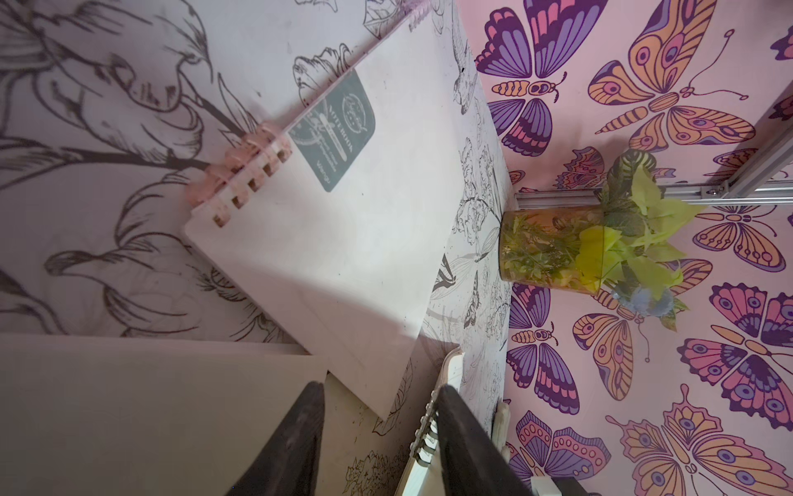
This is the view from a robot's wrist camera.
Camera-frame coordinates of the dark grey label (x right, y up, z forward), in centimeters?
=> -2.7, 5.2, 14.4
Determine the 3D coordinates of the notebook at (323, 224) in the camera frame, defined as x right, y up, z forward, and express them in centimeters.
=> -3.0, 0.9, 14.1
